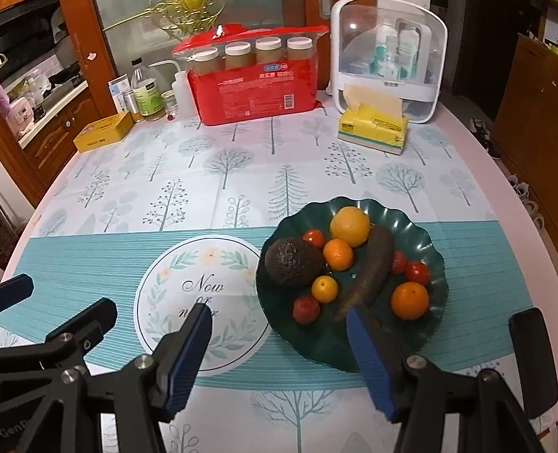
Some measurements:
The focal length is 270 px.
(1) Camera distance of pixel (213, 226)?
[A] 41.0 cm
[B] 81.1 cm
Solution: A
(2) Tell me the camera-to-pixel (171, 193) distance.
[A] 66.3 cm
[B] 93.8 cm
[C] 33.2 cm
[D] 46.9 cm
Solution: D
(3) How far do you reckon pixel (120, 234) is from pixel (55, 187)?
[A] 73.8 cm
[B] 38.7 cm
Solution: B
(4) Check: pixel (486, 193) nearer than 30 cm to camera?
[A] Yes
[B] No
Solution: B
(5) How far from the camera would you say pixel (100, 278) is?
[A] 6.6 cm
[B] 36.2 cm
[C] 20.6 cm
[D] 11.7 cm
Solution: B
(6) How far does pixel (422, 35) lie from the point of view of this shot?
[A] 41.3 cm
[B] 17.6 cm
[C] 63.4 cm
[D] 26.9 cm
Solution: A
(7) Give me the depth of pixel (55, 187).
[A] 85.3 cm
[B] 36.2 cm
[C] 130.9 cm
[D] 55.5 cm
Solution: D
